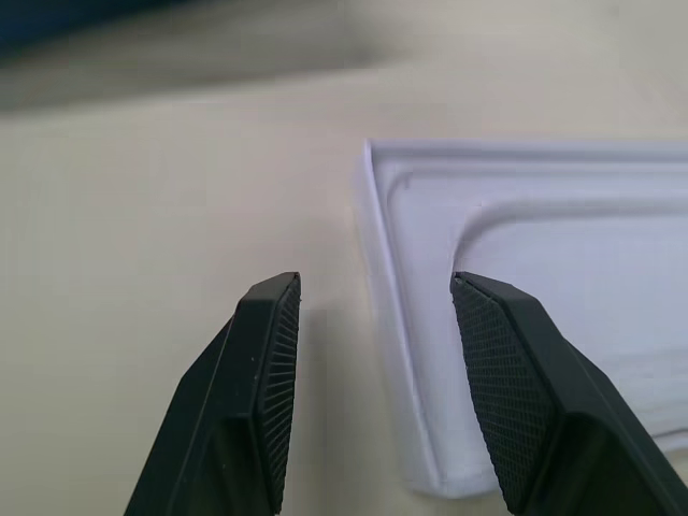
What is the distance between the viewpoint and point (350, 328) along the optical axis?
4.15 inches

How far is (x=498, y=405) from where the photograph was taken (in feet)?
0.243

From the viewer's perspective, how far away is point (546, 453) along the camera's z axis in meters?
0.060

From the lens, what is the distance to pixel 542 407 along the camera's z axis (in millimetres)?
61

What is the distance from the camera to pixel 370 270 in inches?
4.40

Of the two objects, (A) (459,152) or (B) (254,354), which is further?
(A) (459,152)

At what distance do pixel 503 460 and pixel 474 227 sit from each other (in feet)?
0.222

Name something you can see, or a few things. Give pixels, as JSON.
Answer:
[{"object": "thin white insert", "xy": [558, 321]}]

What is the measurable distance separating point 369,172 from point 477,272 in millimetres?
42

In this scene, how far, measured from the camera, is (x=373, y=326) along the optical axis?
107 mm

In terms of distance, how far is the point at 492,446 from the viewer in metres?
0.077

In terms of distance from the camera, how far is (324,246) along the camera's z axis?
113 mm

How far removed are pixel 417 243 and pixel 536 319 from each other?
48 mm

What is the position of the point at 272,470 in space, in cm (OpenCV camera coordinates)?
(-1.0, 3.3, 6.6)

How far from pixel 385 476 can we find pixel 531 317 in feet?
0.156

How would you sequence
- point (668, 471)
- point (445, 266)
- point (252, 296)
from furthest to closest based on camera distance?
point (445, 266)
point (252, 296)
point (668, 471)

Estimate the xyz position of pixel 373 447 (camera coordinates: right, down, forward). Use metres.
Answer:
(0.008, 0.042, 0.094)

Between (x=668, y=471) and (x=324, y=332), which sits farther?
(x=324, y=332)
